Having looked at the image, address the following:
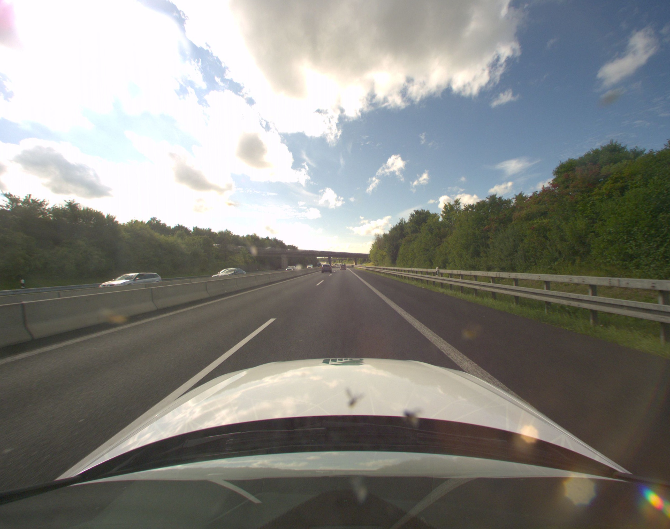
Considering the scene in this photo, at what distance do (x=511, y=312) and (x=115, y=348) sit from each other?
9998 millimetres

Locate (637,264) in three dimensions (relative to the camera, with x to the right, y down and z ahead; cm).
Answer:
(930, 4, 782)

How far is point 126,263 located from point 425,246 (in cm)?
3798

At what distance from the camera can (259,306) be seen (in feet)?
31.5

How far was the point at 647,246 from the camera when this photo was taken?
748 cm

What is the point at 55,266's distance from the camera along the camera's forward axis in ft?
79.3

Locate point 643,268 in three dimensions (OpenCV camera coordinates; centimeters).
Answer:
(923, 15, 761)

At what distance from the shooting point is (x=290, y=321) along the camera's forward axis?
6843mm

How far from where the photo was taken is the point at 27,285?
21.1 m

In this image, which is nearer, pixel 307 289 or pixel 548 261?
pixel 548 261

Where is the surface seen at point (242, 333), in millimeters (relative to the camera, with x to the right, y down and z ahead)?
(-2240, 1602, 5749)

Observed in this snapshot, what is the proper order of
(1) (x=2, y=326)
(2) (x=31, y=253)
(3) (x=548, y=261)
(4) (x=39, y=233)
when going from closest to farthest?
(1) (x=2, y=326) < (3) (x=548, y=261) < (2) (x=31, y=253) < (4) (x=39, y=233)

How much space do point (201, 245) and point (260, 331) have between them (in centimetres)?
5873

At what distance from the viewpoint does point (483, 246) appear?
1693 centimetres

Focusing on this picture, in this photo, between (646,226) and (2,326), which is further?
(646,226)

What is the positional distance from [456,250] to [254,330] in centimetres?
1813

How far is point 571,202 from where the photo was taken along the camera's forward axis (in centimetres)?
1049

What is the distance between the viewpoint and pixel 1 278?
20371 mm

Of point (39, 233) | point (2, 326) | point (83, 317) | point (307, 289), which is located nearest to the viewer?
point (2, 326)

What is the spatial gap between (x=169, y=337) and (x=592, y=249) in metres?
13.5

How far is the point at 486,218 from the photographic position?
17275 millimetres

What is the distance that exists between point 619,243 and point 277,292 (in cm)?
1440

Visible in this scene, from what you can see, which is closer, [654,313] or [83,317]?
[654,313]
